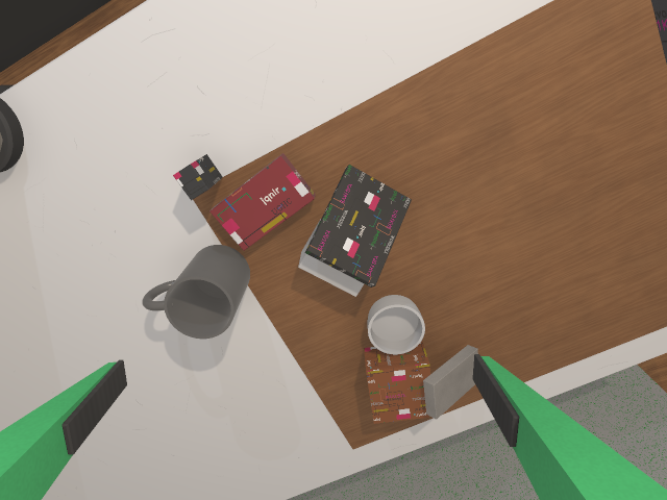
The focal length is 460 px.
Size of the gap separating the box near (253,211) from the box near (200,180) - 0.7 in
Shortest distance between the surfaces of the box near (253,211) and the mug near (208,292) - 0.6 in
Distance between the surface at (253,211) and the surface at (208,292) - 4.9 in
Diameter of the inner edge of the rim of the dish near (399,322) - 2.4 in
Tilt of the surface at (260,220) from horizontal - 0°
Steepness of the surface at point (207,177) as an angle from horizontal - 89°
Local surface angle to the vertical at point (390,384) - 90°
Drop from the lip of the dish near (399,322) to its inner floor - 0.9 in
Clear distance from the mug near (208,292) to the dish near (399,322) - 5.8 in
